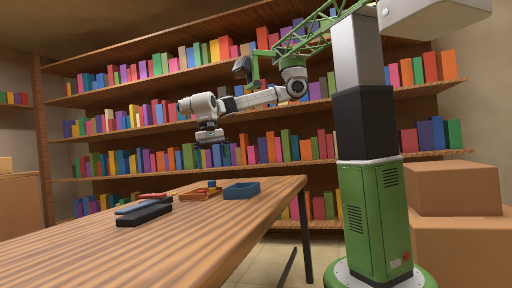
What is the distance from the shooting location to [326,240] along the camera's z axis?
101.87 inches

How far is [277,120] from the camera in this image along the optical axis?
10.717 ft

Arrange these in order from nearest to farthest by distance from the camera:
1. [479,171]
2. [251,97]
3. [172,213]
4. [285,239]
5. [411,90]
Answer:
1. [172,213]
2. [251,97]
3. [479,171]
4. [411,90]
5. [285,239]

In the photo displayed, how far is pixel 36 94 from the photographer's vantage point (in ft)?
11.868

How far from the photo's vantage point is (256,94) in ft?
4.131

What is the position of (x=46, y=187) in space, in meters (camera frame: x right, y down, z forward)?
(-2.971, 0.617, 3.608)

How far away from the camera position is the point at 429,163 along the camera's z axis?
180.2 centimetres

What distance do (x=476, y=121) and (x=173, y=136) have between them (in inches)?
148.35

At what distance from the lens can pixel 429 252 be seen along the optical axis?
1.364m

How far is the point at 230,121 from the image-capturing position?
3.305 metres

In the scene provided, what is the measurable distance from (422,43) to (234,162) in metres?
2.415

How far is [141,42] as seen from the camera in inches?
124.18

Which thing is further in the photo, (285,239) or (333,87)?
(285,239)

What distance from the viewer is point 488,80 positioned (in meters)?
2.715

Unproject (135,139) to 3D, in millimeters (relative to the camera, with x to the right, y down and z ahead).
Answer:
(-1908, -71, 4029)

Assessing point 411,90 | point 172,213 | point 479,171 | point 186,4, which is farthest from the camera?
point 186,4

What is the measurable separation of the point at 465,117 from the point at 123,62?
4446mm

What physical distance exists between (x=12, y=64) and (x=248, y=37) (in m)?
3.887

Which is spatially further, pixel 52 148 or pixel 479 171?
pixel 52 148

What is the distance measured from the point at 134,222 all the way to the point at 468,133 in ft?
11.024

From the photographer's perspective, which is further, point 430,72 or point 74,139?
point 74,139

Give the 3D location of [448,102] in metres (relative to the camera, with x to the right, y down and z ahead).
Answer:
(2.147, -0.463, 2.837)

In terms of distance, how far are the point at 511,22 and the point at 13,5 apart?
5.590 m
